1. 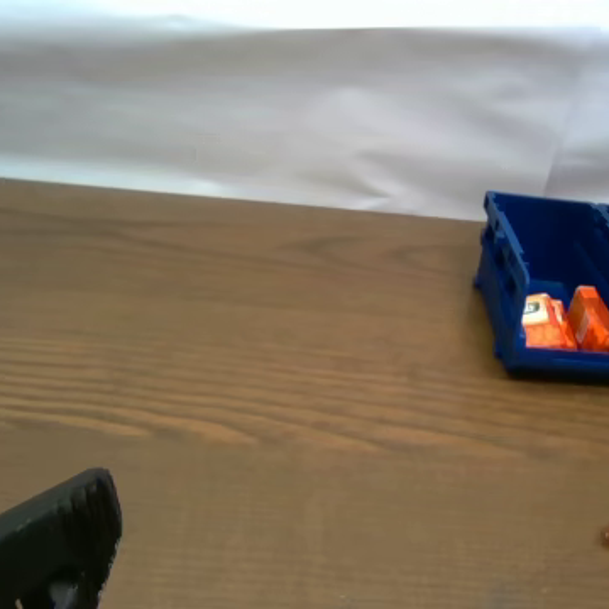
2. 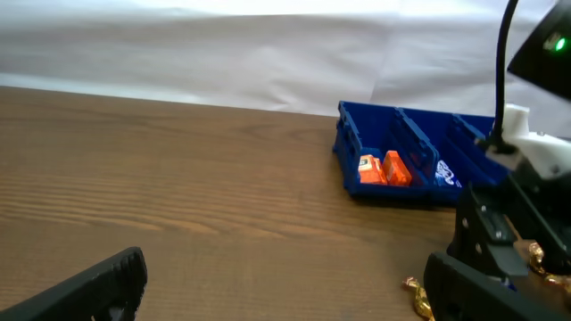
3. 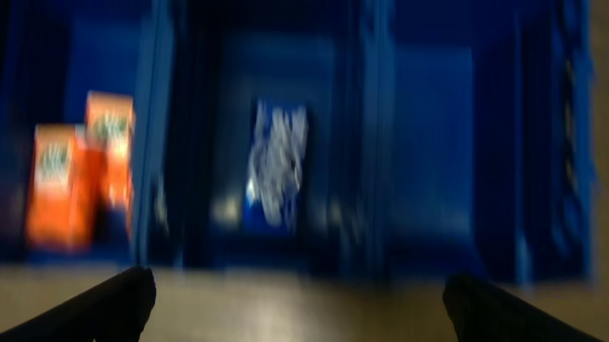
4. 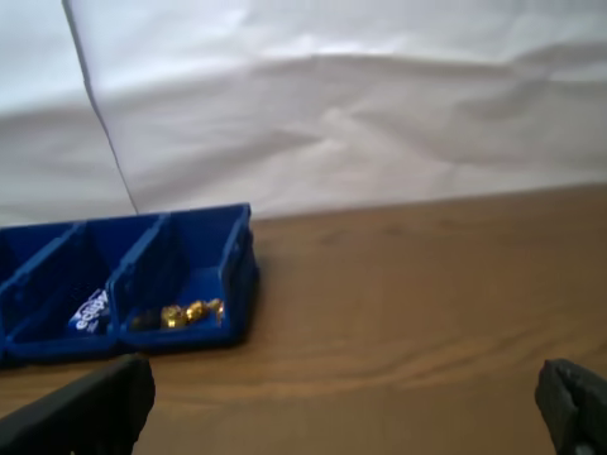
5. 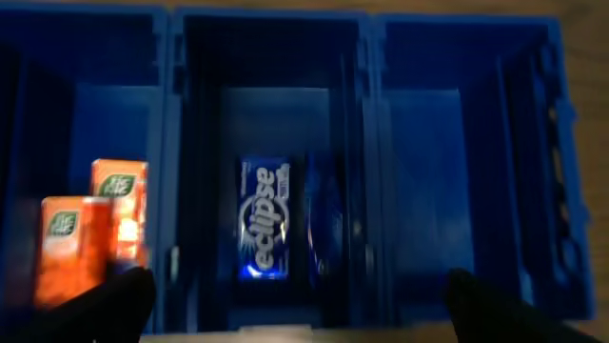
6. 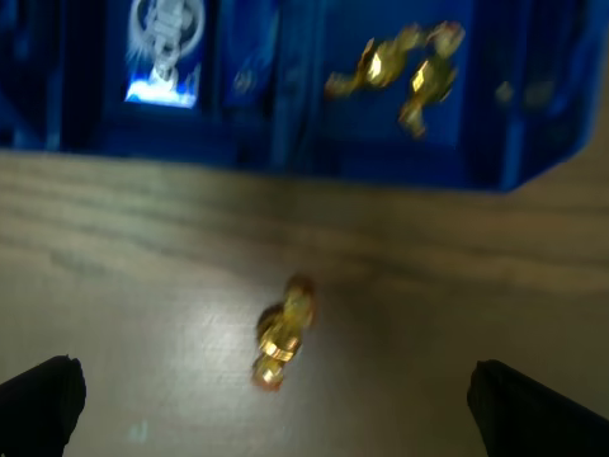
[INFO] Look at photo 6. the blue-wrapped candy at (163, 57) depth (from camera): 7.0 inches
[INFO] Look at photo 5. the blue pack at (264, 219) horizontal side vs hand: left
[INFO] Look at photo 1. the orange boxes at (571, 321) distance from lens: 16.6 inches
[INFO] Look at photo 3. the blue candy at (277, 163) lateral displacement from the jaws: 0.7 inches to the left
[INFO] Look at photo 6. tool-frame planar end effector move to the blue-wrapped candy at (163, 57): 2.1 inches to the left / 2.2 inches up
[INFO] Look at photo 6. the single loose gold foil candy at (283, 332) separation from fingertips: 4.5 inches
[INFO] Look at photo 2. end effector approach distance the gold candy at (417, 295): 4.9 inches
